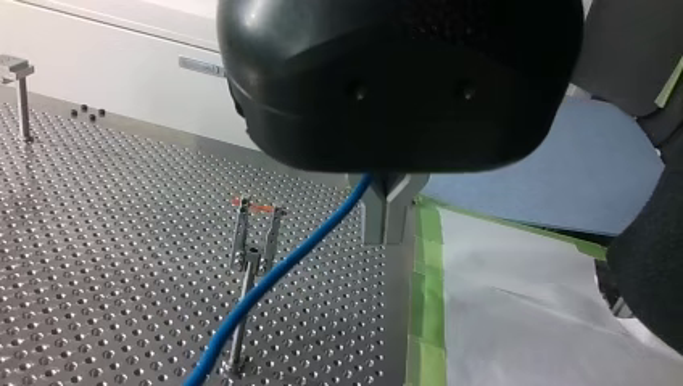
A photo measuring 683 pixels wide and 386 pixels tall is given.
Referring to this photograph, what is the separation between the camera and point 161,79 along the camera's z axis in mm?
1247

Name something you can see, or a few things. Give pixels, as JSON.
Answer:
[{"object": "blue cable", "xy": [276, 279]}, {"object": "orange clip", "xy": [258, 208]}]

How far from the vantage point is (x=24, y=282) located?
452 millimetres

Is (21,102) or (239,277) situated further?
(21,102)

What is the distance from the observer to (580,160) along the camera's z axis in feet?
3.293

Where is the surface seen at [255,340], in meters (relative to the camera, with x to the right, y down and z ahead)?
(-0.086, 0.124, 0.458)

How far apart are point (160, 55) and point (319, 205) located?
2.473 ft

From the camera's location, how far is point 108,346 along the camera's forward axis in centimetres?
41.3

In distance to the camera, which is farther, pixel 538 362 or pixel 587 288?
pixel 587 288

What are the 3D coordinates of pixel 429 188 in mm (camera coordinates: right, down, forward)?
(147, -35, 876)

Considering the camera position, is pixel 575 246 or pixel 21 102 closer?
pixel 21 102

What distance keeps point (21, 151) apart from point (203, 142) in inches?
9.99

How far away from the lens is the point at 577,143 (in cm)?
104.7

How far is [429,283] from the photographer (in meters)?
0.608

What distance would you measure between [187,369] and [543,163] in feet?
2.660

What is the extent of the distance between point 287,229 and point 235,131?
2.411 feet

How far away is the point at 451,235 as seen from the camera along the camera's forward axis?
73.8cm

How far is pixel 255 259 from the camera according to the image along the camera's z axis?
14.51 inches
